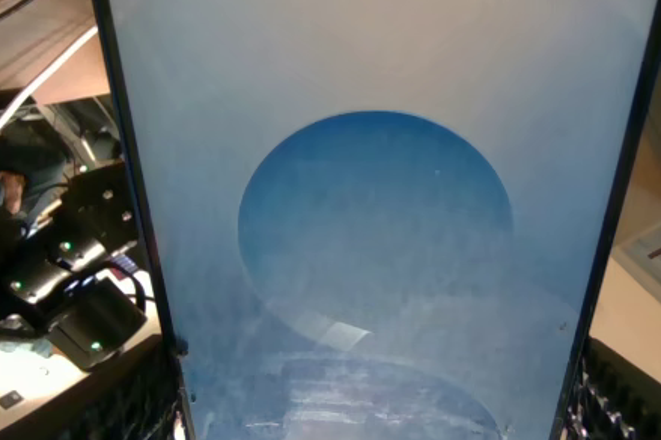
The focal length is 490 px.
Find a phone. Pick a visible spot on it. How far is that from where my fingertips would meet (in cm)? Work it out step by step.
Where the fingertips would meet: pixel (373, 362), depth ≈ 9.5 cm
Phone: pixel (383, 73), depth ≈ 7.0 cm
Ahead = object depth - fingertip depth = 7.0 - 9.5 = -2.5 cm
Right of the fingertips ≈ 0.2 cm
Down from the fingertips ≈ -5.0 cm
Distance = √(ahead² + right² + down²) = √((-2.5)² + 0.2² + (-5.0)²) = 5.6 cm
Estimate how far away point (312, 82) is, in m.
0.070
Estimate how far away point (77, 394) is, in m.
0.068
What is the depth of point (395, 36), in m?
0.068
